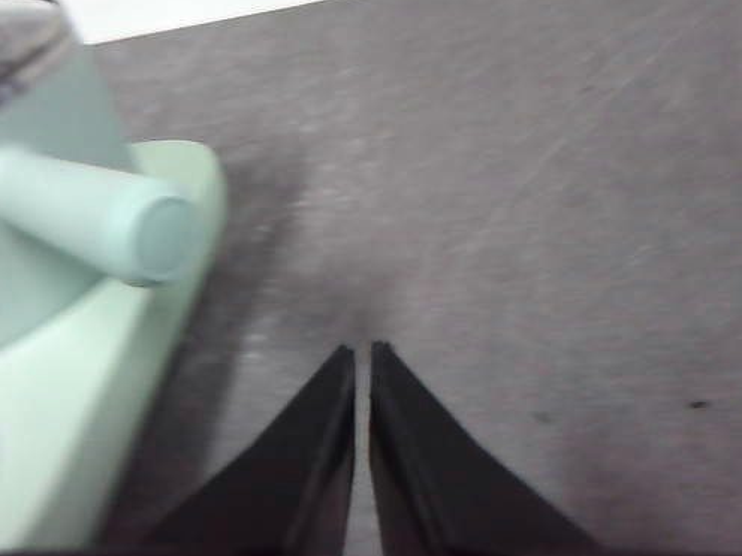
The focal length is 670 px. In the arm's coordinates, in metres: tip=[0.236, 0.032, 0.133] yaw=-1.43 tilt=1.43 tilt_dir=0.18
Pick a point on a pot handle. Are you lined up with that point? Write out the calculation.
Pot handle: pixel (94, 217)
Where the gripper would land, going straight down: below the image
Offset right in the image ≈ -0.073 m
Offset up in the image ≈ 0.069 m
Image right, in the arm's axes = (cos(yaw), sin(yaw)) = (cos(-1.43), sin(-1.43)) = (0.140, -0.990)
Image up, in the arm's axes = (-sin(yaw), cos(yaw)) = (0.990, 0.140)
Move = offset right × image right + offset up × image up = -0.073 × (0.140, -0.990) + 0.069 × (0.990, 0.140) = (0.058, 0.082) m
Target = tip + move = (0.236, 0.032) + (0.058, 0.082) = (0.294, 0.114) m
Distance to move = √(0.058² + 0.082²) = 0.100 m
Lined up (within 0.02 m)? 0.100 ≥ 0.02, so no
